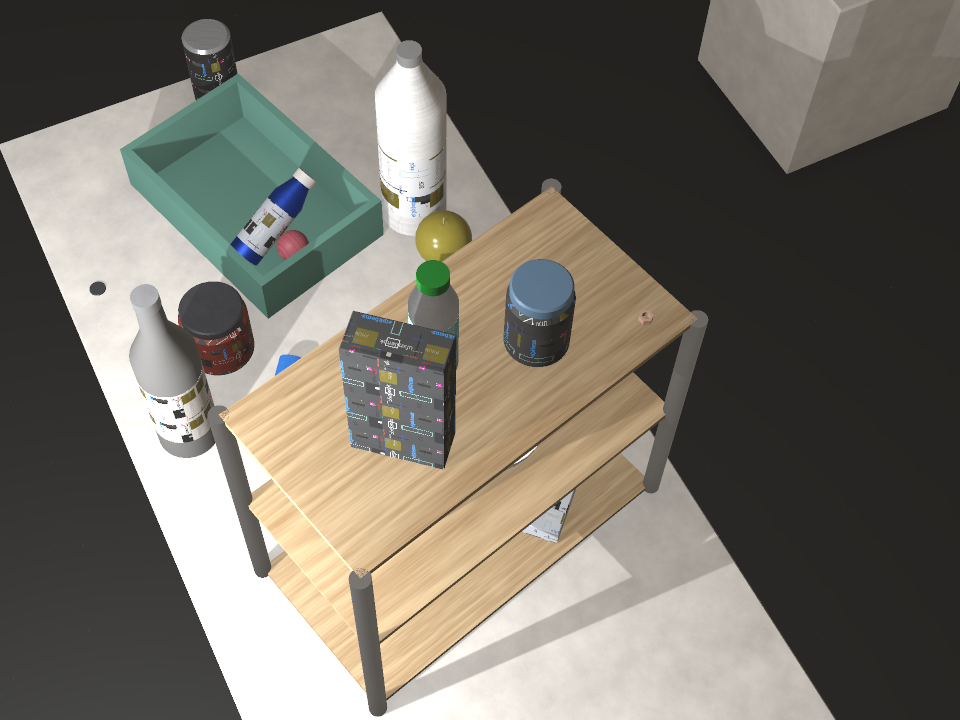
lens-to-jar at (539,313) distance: 127 cm
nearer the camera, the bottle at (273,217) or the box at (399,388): The box
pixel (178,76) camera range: 284 cm
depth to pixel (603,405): 155 cm
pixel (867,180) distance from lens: 274 cm
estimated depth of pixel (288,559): 164 cm
